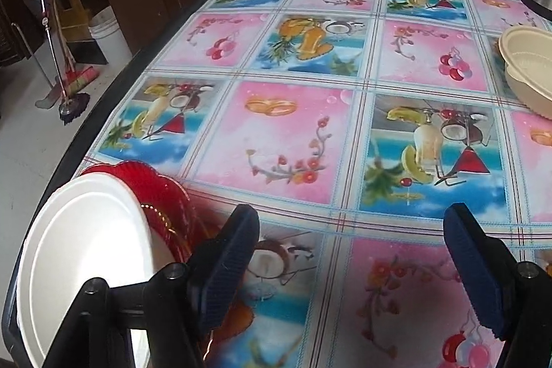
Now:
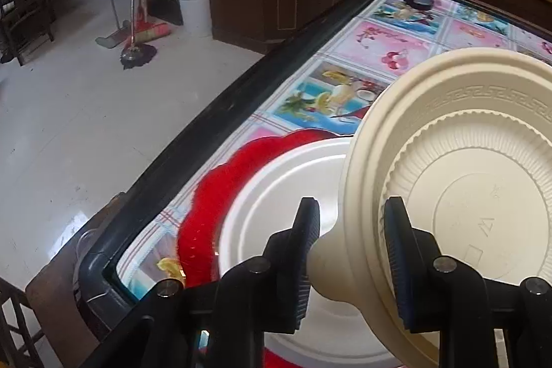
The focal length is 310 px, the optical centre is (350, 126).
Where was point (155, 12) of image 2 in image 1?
[82, 58]
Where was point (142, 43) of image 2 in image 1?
[75, 93]
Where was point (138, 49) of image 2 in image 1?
[72, 100]
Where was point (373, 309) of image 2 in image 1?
moved
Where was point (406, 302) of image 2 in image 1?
on the gripper
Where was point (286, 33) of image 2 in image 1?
hidden
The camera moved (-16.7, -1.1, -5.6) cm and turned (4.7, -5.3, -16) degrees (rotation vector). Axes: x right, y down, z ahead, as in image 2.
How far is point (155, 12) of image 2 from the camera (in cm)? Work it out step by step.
Same point in image 1: (82, 58)
Lens distortion: too large to triangulate
Estimated depth ≈ 185.8 cm
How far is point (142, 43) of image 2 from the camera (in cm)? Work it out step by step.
Same point in image 1: (75, 93)
Lens distortion: too large to triangulate
Estimated depth ≈ 162.2 cm
